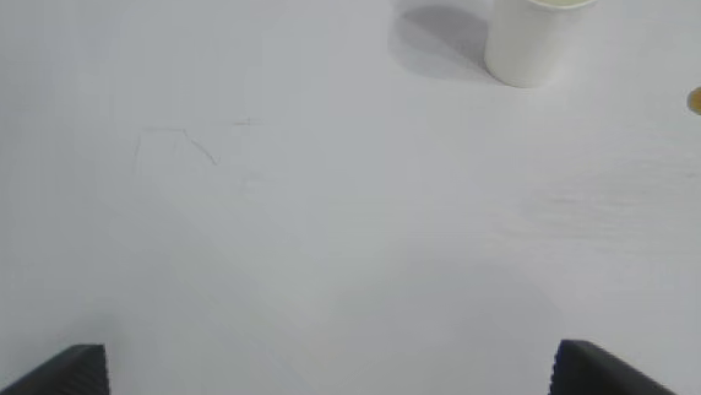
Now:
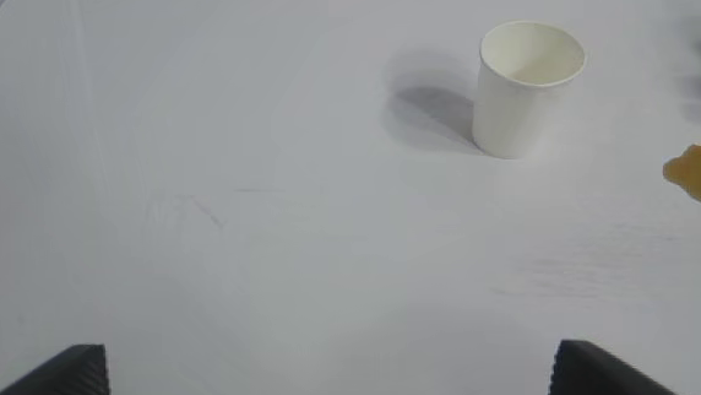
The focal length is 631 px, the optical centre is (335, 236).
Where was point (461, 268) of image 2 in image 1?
[469, 206]
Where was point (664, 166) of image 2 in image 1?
[689, 95]
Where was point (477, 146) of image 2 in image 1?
[490, 73]
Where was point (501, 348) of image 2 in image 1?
[509, 291]
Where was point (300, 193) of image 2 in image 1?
[301, 125]
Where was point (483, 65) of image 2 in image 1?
out of view
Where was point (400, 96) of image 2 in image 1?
[407, 16]
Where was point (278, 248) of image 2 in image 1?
[278, 185]
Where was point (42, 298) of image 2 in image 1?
[33, 237]
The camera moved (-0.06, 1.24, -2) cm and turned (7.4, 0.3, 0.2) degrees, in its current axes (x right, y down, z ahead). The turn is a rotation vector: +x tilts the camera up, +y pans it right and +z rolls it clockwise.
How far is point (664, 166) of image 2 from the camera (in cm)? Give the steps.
In image 1: (689, 95)
Lens distortion: small
With the camera's turn undone = (689, 95) rotated by (-7.4, -0.3, -0.2) degrees = (677, 178)
Disparity in x = 677 - 664 = 13 px
Pixels from centre = 677 - 335 = 342 px
Depth = (focal length × move right - pixels from centre × move ahead) / disparity = (631 × (-0.06) - 342 × (-2)) / 13 = (-37.86 - (-684)) / 13 = 646.14 / 13 = 49.7 cm
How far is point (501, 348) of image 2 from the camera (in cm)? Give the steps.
In image 1: (509, 291)
Lens distortion: small
With the camera's turn undone = (509, 291) rotated by (-7.4, -0.3, -0.2) degrees = (509, 374)
Disparity in y = 374 - 348 = 26 px
Pixels from centre = 374 - 236 = 138 px
Depth = (focal length × move down - pixels from centre × move ahead) / disparity = (631 × 1.24 - 138 × (-2)) / 26 = (782.44 - (-276)) / 26 = 1058.44 / 26 = 40.7 cm
